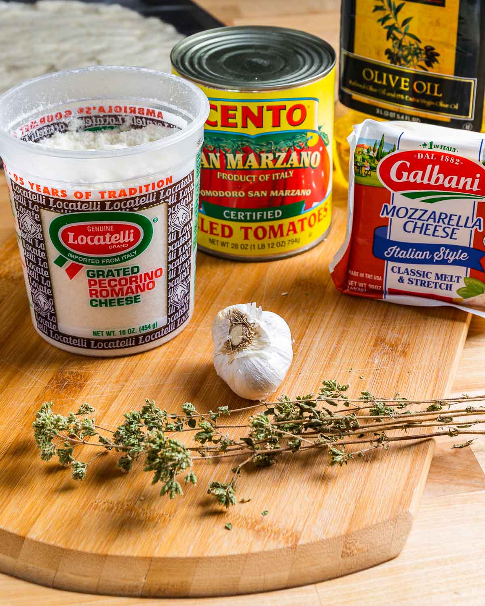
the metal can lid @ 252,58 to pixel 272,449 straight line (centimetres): 26.4
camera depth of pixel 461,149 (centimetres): 65.4
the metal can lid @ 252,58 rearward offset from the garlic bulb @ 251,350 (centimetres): 10.3
